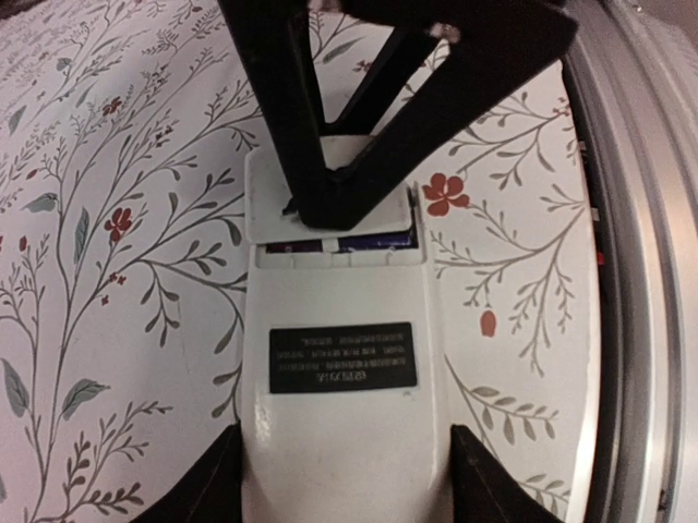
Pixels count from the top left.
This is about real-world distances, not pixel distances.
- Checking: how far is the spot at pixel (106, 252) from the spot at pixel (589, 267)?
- 0.187 m
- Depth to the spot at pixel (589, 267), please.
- 0.114 m
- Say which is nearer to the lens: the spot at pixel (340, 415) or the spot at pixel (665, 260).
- the spot at pixel (340, 415)
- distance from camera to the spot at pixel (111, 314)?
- 0.120 m
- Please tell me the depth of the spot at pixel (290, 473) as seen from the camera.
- 0.079 m
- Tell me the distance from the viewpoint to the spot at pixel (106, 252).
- 0.131 m
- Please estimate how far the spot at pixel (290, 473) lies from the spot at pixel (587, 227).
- 0.130 m
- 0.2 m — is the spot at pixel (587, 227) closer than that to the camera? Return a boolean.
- true
